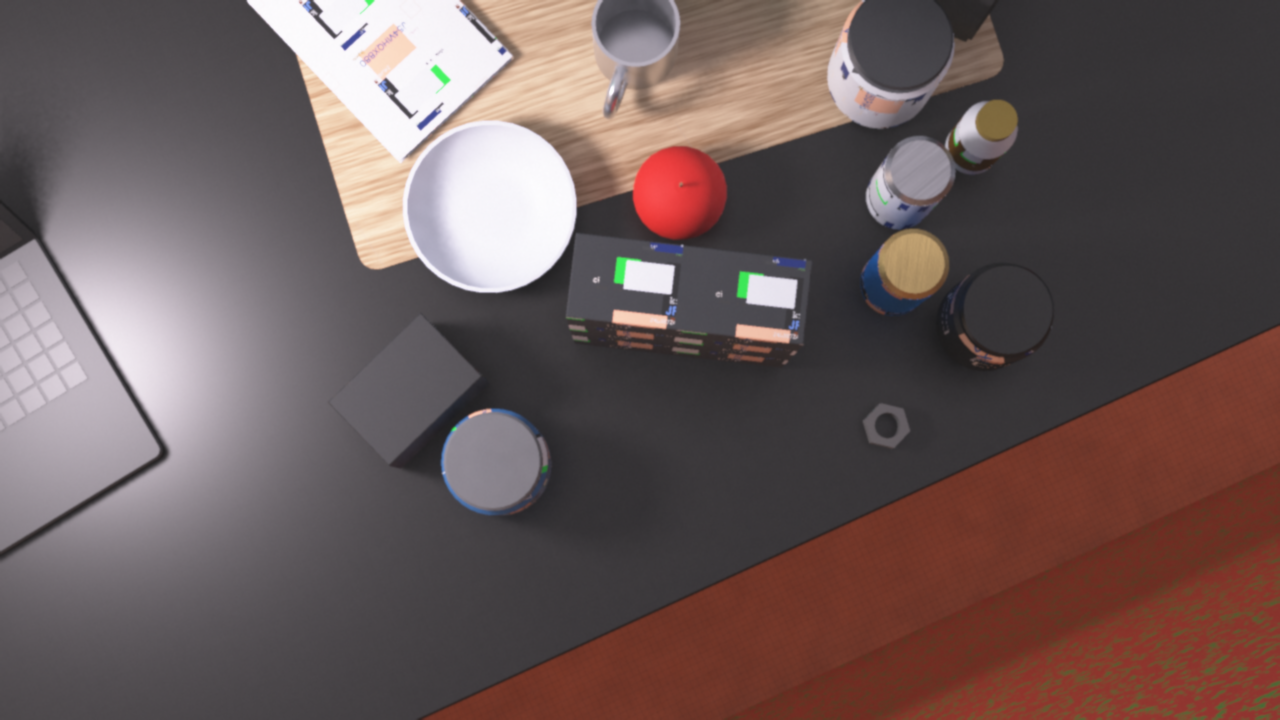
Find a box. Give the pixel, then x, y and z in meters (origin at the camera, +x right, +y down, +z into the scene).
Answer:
[687, 300], at (0.033, -0.042, 1.480)

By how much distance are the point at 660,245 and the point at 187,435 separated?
45.5 centimetres

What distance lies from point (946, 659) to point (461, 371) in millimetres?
755

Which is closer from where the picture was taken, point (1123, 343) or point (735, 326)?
point (735, 326)

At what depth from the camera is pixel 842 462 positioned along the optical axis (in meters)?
1.69

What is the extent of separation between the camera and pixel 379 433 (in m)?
1.61

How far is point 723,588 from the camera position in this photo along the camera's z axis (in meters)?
2.54

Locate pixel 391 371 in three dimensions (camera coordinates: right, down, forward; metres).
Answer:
(-0.190, 0.009, 1.613)

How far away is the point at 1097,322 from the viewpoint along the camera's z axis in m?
1.70

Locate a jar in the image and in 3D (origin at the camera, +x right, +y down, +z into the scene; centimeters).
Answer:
(496, 462), at (-10.8, 7.7, 159.1)

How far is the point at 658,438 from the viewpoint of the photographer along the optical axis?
1693mm

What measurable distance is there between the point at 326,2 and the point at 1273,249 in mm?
793

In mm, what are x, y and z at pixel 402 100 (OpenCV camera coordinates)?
(-192, -210, 1700)

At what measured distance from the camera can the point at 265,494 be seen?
1.69 meters

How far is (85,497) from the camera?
167.6cm

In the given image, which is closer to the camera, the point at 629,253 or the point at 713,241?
the point at 629,253

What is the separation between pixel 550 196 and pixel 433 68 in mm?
141

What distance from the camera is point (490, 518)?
66.44 inches

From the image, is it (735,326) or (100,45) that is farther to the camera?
(100,45)
